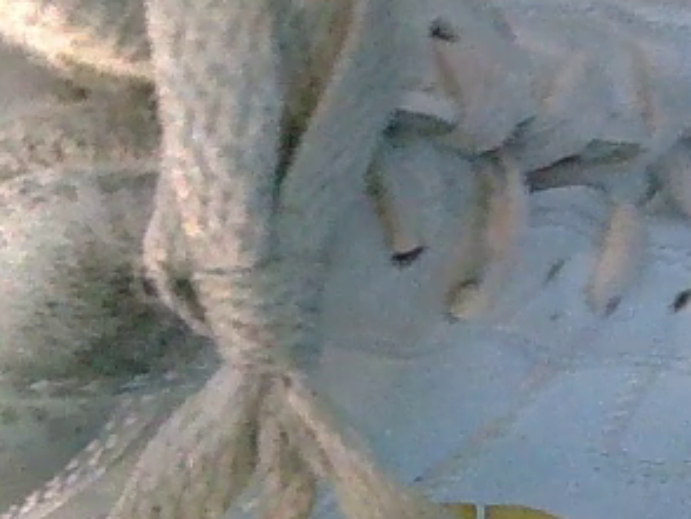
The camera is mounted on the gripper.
Input: the depth at the spot at pixel column 506, row 5?
Output: Its depth is about 0.100 meters.
Input: Is the spot at pixel column 678, row 313 in front of the spot at pixel column 200, row 473, as seen from the camera?
Output: no
Input: Seen from the camera, which is farther off, the spot at pixel column 494, row 261 or the spot at pixel column 132, row 280?
Output: The spot at pixel column 494, row 261 is more distant.
